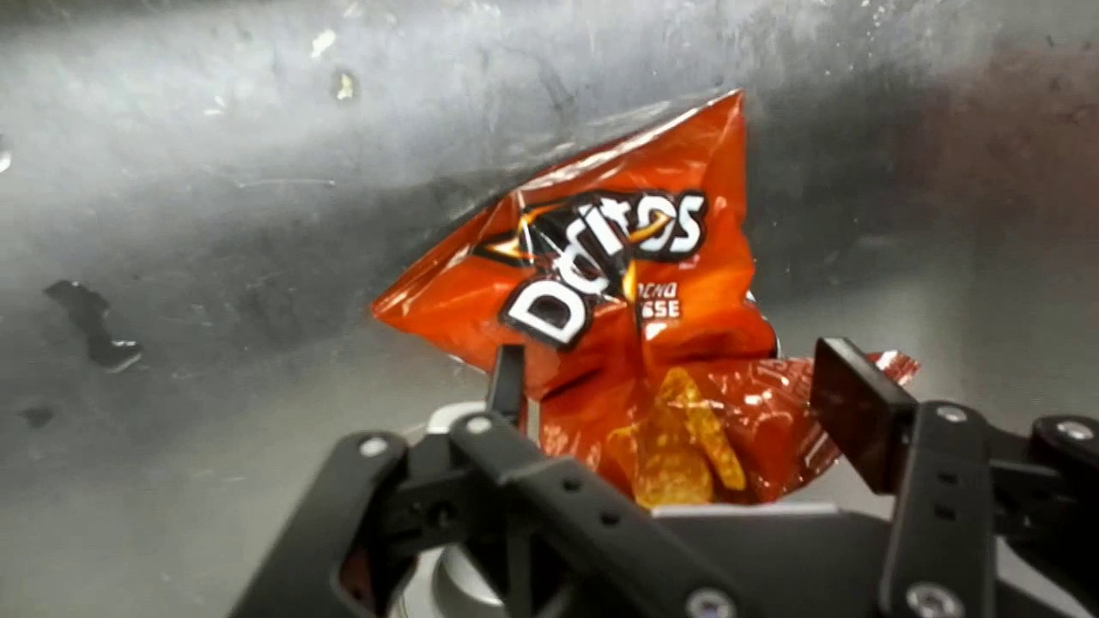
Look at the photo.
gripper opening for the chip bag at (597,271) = 6.4 cm
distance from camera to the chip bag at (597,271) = 17.9 cm
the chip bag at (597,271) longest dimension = 11.3 cm
